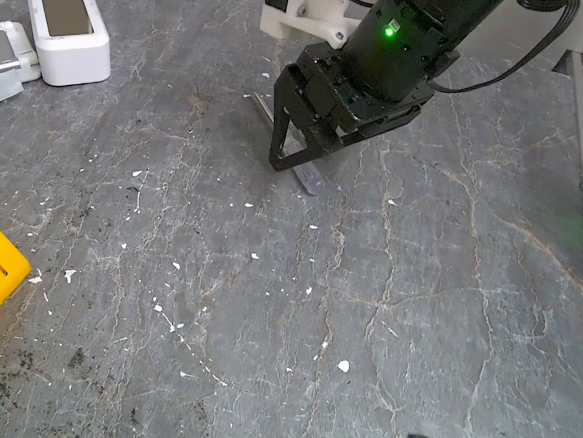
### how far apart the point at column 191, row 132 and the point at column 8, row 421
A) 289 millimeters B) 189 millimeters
A) 289 millimeters

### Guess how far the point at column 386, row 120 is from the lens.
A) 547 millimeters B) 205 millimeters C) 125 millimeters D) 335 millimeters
D) 335 millimeters

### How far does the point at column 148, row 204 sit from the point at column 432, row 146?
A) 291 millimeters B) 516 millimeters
A) 291 millimeters

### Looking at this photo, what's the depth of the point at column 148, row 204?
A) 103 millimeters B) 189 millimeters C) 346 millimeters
C) 346 millimeters

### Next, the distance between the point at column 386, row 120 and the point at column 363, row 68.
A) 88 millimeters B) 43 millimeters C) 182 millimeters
B) 43 millimeters

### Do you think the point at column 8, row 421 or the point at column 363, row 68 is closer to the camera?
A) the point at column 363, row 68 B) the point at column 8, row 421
B) the point at column 8, row 421

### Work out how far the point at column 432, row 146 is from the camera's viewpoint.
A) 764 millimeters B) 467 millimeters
B) 467 millimeters

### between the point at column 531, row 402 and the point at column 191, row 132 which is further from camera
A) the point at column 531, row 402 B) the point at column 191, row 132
B) the point at column 191, row 132

